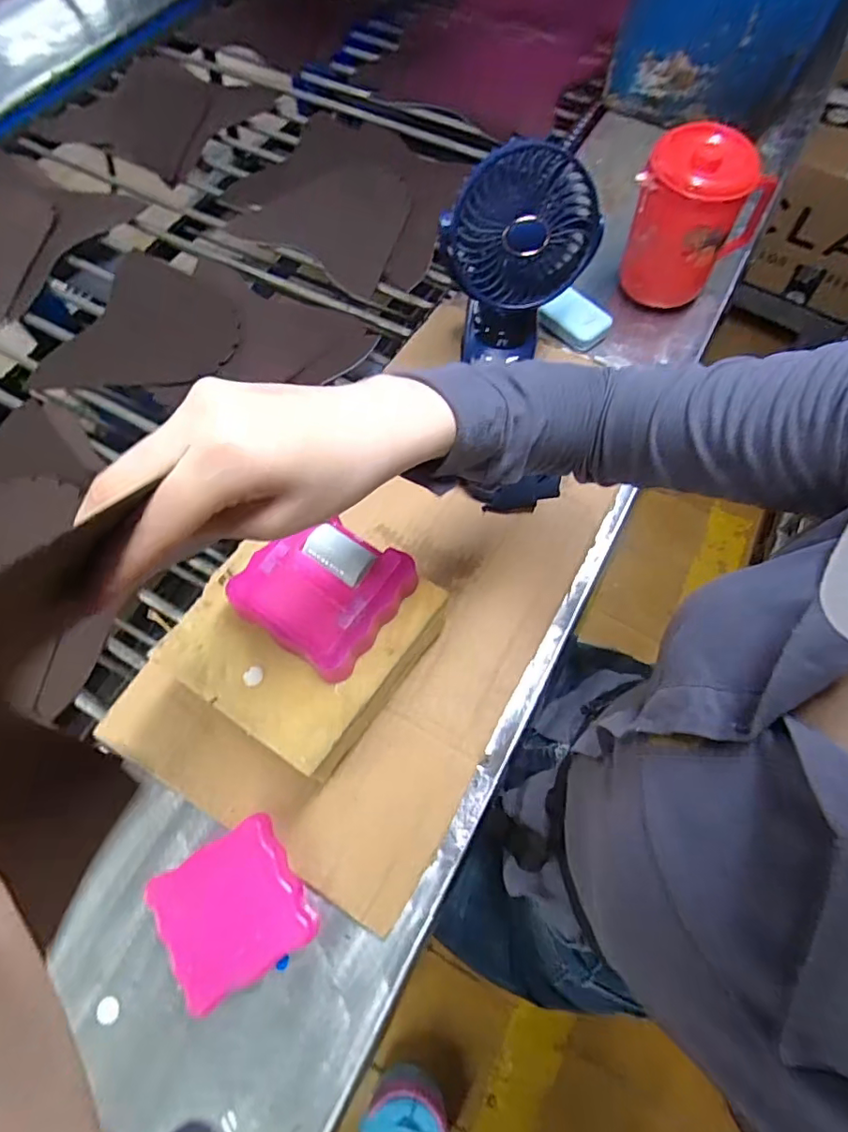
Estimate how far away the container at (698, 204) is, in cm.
64.3
